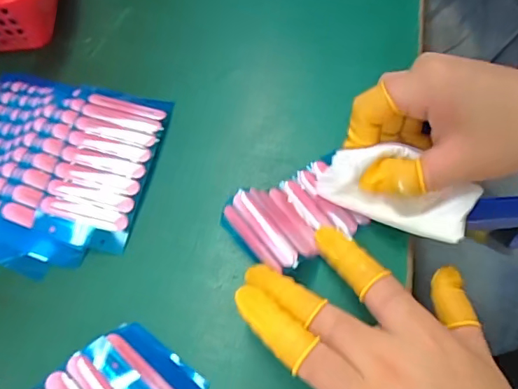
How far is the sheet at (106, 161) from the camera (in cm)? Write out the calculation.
Opposite edges: (127, 96), (91, 249)
Actual size ≈ 10.0 cm
Size in the image = √((127 - 91)² + (249 - 96)²) = 157 px
Focal length ≈ 500 px
Depth = focal length × actual size / size in the image = 500 × 10.0 / 157 = 31.8 cm
